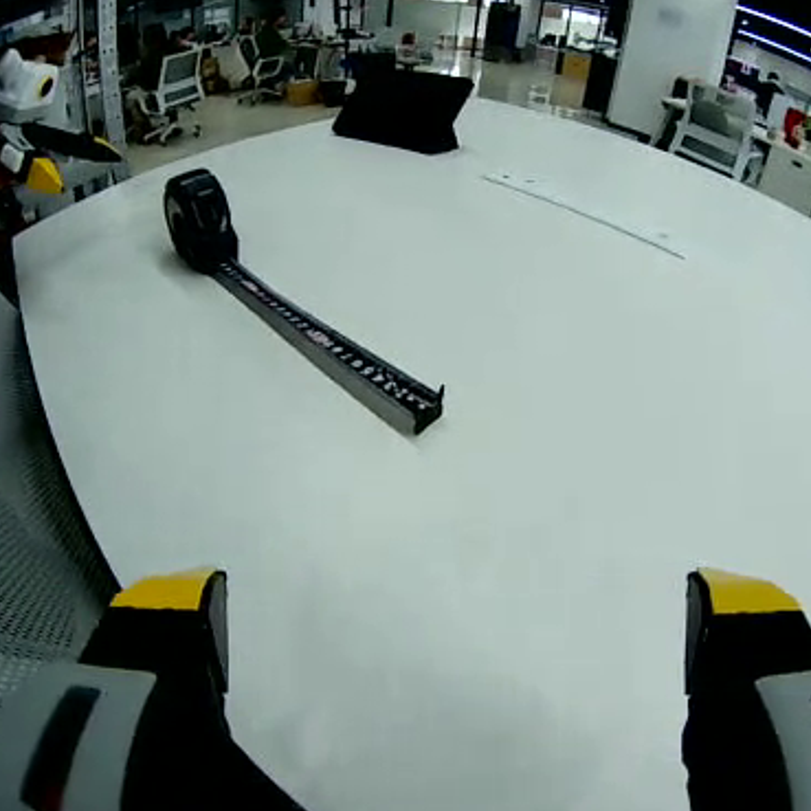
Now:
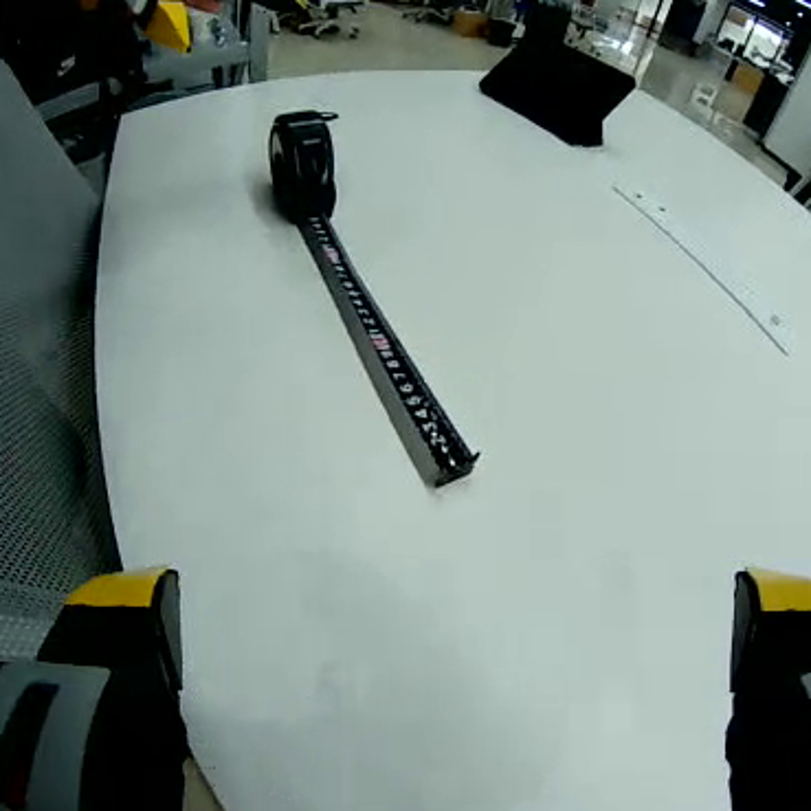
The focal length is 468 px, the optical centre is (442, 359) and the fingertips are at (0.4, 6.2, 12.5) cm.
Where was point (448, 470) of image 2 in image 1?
[420, 414]
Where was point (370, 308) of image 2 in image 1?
[300, 315]
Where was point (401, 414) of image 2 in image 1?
[358, 385]
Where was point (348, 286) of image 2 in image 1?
[273, 305]
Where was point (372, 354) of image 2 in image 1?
[314, 349]
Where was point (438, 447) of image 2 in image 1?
[404, 398]
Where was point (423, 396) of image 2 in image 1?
[374, 365]
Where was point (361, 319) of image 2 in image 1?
[295, 326]
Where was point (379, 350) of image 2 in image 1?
[319, 343]
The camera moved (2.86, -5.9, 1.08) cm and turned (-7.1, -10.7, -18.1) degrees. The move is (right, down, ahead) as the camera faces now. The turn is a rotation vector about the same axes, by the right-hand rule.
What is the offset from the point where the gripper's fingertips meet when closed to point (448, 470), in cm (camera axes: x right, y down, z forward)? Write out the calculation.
Match in image 1: (420, 414)
Lens distortion: small
Corrected for the turn = (420, 414) rotated by (7.1, 10.7, 18.1) degrees = (499, 361)
Shift in y = 361 - 470 = -109 px
Pixels from centre = 361 - 359 = 2 px
Depth = (focal length * move down - pixels from centre * move ahead) / shift = (468 * (-5.9) - 2 * 1.08) / (-109) = (-2761.2 - 2.16) / (-109) = -2763.36 / (-109) = 25.4 cm
Right of the camera = (x - centre x) * depth / focal length = (448 - 442) * 25.4 / 468 = 0.3 cm
Down from the camera = (y - centre y) * depth / focal length = (470 - 359) * 25.4 / 468 = 6.0 cm
Offset = (right, down, depth) - fingertips = (0.3, 6.0, 25.4) - (0.4, 6.2, 12.5) = (-0.1, -0.2, 12.9) cm
Would the fingertips close on that exact spot? no
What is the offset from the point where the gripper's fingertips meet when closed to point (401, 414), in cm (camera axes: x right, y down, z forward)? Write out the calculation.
Match in image 1: (358, 385)
Lens distortion: small
Corrected for the turn = (358, 385) rotated by (7.1, 10.7, 18.1) degrees = (450, 314)
Shift in y = 314 - 414 = -100 px
Pixels from centre = 314 - 359 = -45 px
Depth = (focal length * move down - pixels from centre * move ahead) / shift = (468 * (-5.9) - (-45) * 1.08) / (-100) = (-2761.2 - (-48.6)) / (-100) = -2712.6 / (-100) = 27.1 cm
Right of the camera = (x - centre x) * depth / focal length = (401 - 442) * 27.1 / 468 = -2.4 cm
Down from the camera = (y - centre y) * depth / focal length = (414 - 359) * 27.1 / 468 = 3.2 cm
Offset = (right, down, depth) - fingertips = (-2.4, 3.2, 27.1) - (0.4, 6.2, 12.5) = (-2.8, -3.0, 14.6) cm
Would the fingertips close on that exact spot? no
